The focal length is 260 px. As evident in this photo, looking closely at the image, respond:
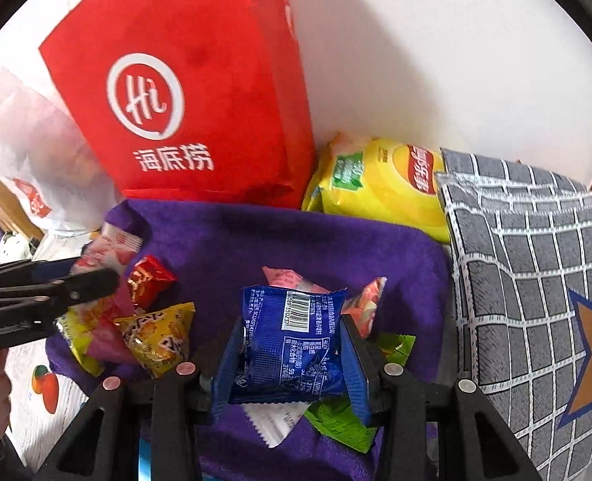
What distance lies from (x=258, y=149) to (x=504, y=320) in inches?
8.21

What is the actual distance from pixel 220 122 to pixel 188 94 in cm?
3.3

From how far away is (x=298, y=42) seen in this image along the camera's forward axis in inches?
7.77

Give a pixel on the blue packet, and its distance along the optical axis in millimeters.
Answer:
[291,342], 102 millimeters

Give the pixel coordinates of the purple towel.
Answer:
(326, 239)

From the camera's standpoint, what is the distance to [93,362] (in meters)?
0.156

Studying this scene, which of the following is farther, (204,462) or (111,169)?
(111,169)

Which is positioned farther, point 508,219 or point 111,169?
point 111,169

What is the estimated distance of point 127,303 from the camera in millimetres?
185

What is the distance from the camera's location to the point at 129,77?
13.6cm

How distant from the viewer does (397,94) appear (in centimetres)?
22.1

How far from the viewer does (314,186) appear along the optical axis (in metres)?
0.226

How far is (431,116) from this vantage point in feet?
0.749

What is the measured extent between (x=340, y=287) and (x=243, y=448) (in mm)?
143

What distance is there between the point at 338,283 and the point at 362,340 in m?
0.110

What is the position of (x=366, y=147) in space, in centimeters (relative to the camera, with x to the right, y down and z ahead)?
(7.1, -9.4, 23.9)

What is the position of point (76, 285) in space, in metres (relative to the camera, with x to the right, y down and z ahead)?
(-0.130, 0.024, 0.108)

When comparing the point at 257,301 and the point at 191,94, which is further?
the point at 191,94

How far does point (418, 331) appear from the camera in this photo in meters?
0.145
